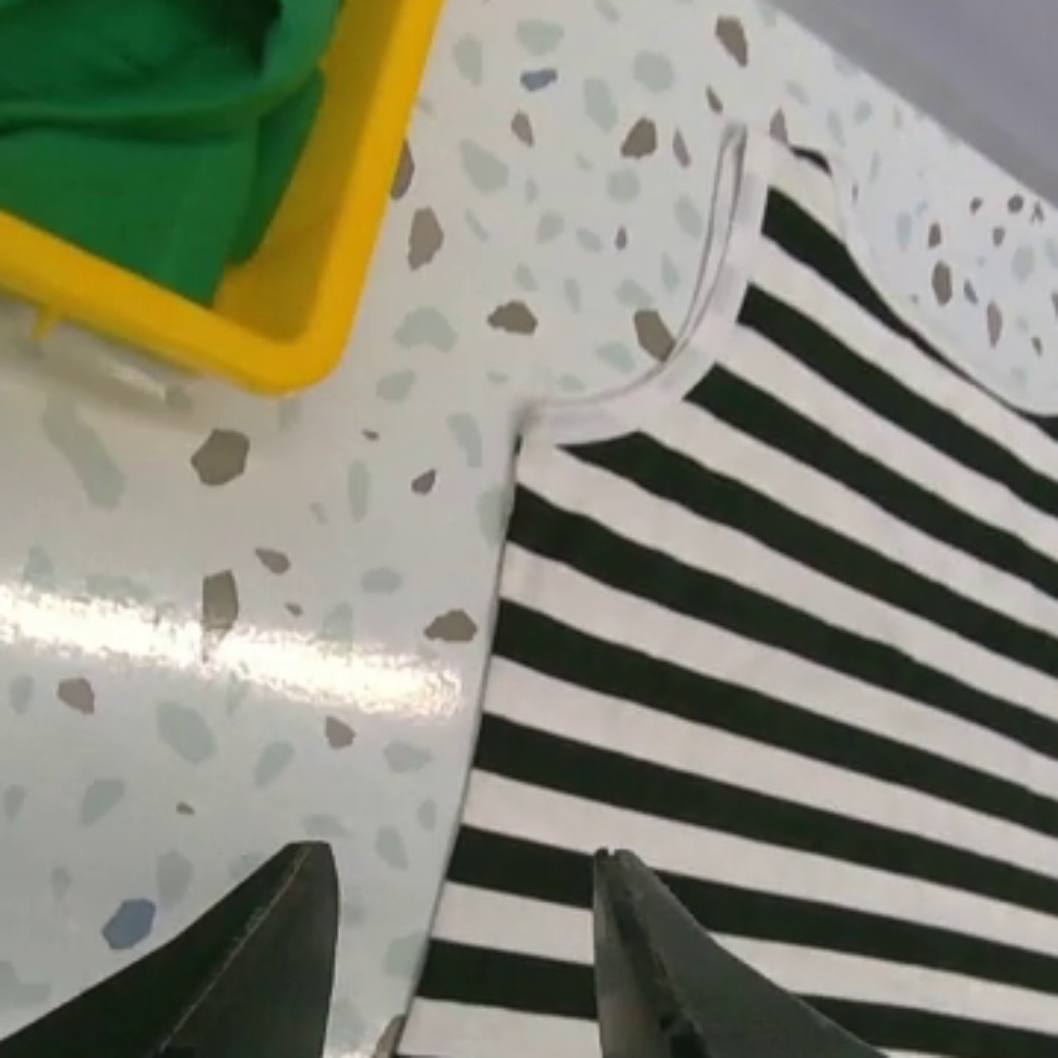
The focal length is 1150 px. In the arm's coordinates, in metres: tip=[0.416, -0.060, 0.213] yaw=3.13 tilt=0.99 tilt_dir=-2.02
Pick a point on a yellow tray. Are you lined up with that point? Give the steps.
Yellow tray: at (274, 330)
Going straight down, the gripper lands at: (96, 778)
Gap right in the image ≈ 0.033 m
Gap up in the image ≈ 0.117 m
Image right, in the arm's axes = (cos(yaw), sin(yaw)) = (cos(3.13), sin(3.13)) = (-1.000, 0.012)
Image up, in the arm's axes = (-sin(yaw), cos(yaw)) = (-0.012, -1.000)
Move = gap right × image right + gap up × image up = 0.033 × (-1.000, 0.012) + 0.117 × (-0.012, -1.000) = (-0.034, -0.117) m
Target = tip + move = (0.416, -0.060) + (-0.034, -0.117) = (0.382, -0.177) m
Length of the move = √((-0.034)² + (-0.117)²) = 0.122 m
Lined up (within 0.02 m)? 0.122 ≥ 0.02, so no
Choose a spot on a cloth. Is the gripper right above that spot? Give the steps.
Cloth: at (116, 101)
Going straight down, the gripper lands at: (96, 778)
Gap right in the image ≈ -0.007 m
Gap up in the image ≈ 0.168 m
Image right, in the arm's axes = (cos(yaw), sin(yaw)) = (cos(3.13), sin(3.13)) = (-1.000, 0.012)
Image up, in the arm's axes = (-sin(yaw), cos(yaw)) = (-0.012, -1.000)
Move = gap right × image right + gap up × image up = -0.007 × (-1.000, 0.012) + 0.168 × (-0.012, -1.000) = (0.005, -0.168) m
Target = tip + move = (0.416, -0.060) + (0.005, -0.168) = (0.421, -0.228) m
Length of the move = √(0.005² + (-0.168)²) = 0.168 m
Lined up (within 0.02 m)? 0.168 ≥ 0.02, so no
